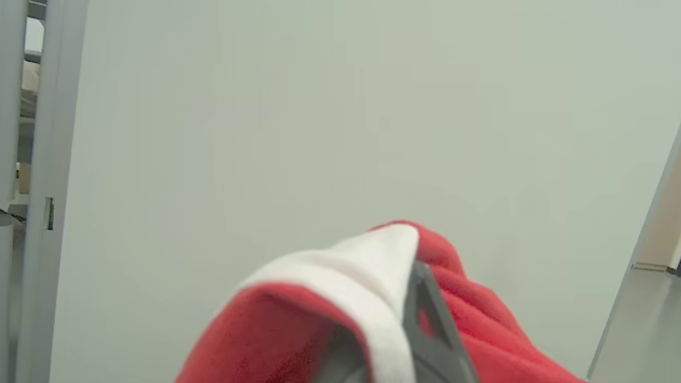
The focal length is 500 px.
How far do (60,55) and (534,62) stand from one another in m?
0.590

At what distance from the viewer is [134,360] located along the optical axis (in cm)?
59.9

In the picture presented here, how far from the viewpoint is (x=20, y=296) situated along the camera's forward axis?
542mm

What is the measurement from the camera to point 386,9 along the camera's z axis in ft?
2.020

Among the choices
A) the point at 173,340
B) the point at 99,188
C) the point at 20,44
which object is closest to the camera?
the point at 20,44

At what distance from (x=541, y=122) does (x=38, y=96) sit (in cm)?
64.4

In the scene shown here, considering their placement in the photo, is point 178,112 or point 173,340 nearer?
point 178,112

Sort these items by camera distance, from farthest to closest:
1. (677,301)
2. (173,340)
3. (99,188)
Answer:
(677,301) > (173,340) > (99,188)

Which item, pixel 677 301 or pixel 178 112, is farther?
pixel 677 301

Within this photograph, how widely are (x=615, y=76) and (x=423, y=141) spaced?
0.365 metres

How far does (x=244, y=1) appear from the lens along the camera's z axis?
555 mm

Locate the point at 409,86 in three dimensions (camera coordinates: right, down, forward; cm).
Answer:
(9.0, -13.4, 65.1)

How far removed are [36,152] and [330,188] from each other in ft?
1.041

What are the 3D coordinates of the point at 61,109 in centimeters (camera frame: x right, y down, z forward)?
(-27.6, -7.9, 51.8)

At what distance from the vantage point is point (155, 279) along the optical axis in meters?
0.587

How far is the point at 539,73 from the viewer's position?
2.374 ft

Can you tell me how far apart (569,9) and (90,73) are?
626 millimetres

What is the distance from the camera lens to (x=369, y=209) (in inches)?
26.34

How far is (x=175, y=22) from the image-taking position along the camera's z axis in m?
0.536

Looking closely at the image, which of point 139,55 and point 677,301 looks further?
point 677,301

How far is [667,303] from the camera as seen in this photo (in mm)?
2590

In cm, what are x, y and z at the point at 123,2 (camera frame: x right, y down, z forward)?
(-21.2, -18.4, 51.6)

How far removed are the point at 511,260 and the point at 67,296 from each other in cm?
62.5
